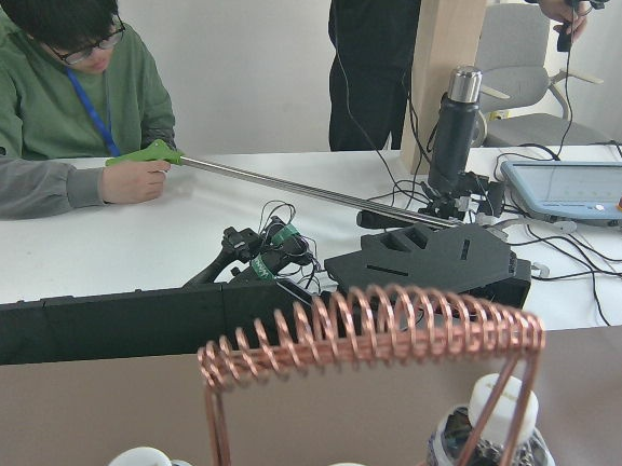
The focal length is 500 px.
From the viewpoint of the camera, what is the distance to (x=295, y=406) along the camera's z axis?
481 mm

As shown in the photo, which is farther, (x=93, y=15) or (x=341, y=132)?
(x=341, y=132)

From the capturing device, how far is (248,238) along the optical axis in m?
0.712

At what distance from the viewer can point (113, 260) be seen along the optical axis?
0.824 metres

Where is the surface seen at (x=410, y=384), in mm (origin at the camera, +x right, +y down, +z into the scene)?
(101, 154, 506)

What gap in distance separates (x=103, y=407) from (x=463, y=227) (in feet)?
1.677

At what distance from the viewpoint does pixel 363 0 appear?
1.238 m

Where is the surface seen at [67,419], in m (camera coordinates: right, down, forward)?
(-0.226, 0.173, 0.461)

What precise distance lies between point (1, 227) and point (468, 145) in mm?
882

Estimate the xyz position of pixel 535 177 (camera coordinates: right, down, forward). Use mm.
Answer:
(465, -115, 1046)

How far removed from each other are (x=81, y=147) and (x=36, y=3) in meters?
0.367

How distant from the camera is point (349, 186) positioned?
1053 mm

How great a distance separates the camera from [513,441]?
0.671 ft

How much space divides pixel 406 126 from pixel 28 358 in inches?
33.65

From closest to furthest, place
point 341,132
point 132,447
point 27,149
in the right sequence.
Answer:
point 132,447, point 27,149, point 341,132

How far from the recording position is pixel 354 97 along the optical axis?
1385mm

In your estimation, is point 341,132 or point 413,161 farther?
point 341,132

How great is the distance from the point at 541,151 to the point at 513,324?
1.185m

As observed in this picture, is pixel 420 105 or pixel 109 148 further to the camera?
pixel 109 148

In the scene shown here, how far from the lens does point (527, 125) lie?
2206 mm

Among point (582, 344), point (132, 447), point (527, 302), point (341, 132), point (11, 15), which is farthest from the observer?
point (341, 132)

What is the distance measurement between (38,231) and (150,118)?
0.598 meters

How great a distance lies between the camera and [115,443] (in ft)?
1.450
